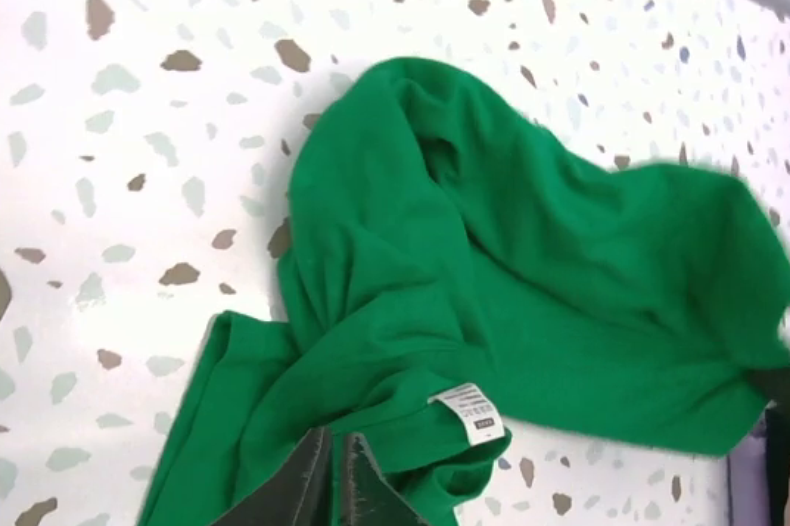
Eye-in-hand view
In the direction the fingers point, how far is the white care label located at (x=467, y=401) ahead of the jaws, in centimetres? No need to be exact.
That'd be 7 cm.
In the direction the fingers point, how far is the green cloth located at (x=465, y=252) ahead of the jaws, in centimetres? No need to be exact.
That'd be 16 cm.
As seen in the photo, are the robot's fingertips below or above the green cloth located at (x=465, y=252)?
In the photo, the robot's fingertips are below the green cloth located at (x=465, y=252).
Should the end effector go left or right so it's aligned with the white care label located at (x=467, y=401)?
Right, as far as I can tell.
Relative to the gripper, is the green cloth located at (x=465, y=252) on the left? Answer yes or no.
No.
